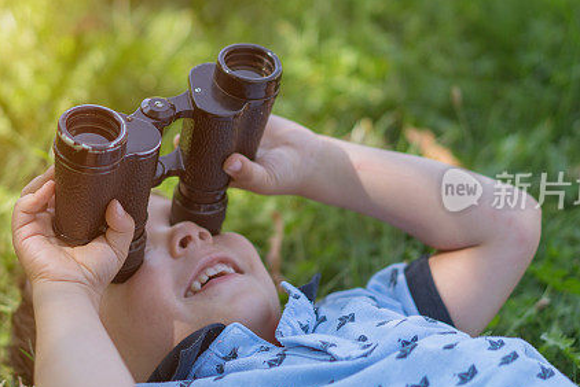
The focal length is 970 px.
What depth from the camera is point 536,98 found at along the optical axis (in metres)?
3.28

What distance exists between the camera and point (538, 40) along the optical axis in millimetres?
3427

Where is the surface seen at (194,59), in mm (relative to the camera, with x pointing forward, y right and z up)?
(3364, -333, 467)

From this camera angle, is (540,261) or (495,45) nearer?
(540,261)

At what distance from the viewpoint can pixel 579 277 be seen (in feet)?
8.72

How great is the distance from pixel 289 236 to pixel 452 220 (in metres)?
0.60

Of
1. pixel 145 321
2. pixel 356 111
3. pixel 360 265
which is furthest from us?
pixel 356 111

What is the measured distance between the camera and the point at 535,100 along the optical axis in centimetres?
329

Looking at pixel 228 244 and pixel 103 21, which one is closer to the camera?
pixel 228 244

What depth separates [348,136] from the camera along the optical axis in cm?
311

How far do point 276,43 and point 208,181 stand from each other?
1582mm

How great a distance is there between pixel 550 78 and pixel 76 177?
2182 millimetres

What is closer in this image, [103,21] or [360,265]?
[360,265]

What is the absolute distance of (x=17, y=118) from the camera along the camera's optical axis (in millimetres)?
3006

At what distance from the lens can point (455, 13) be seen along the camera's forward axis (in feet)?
11.9

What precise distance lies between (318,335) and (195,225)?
0.36 m

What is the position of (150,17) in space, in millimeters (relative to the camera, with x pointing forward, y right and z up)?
(3568, -517, 656)

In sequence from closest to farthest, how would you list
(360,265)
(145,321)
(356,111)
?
(145,321) < (360,265) < (356,111)

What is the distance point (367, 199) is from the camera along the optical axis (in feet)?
7.46

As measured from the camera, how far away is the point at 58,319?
168cm

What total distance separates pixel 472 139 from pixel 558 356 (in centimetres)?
97

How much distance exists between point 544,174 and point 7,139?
163cm

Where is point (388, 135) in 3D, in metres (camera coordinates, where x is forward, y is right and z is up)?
(3.23, 0.32, 0.19)
